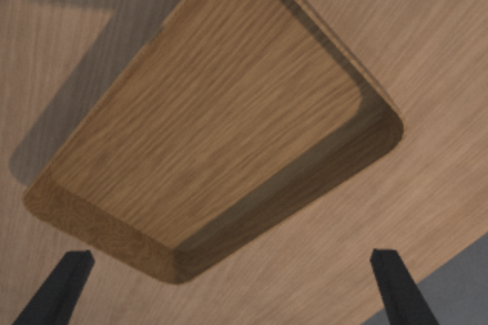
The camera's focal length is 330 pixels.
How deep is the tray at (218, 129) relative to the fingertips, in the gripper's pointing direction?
18.4 cm forward.

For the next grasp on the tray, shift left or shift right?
Left for the tray.

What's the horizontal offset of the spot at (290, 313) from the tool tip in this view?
That's 6.2 cm to the right.

